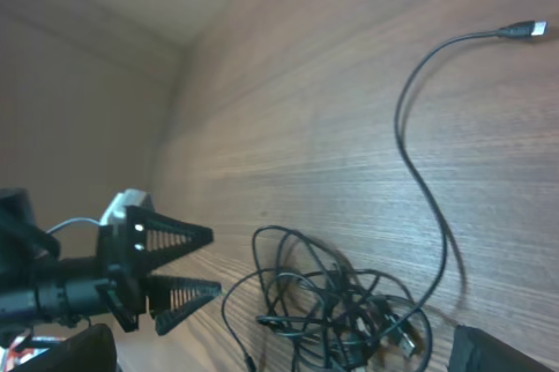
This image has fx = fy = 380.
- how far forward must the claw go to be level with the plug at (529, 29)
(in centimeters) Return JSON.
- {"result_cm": 20}
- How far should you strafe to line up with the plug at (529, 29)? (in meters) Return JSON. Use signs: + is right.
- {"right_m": 0.16}
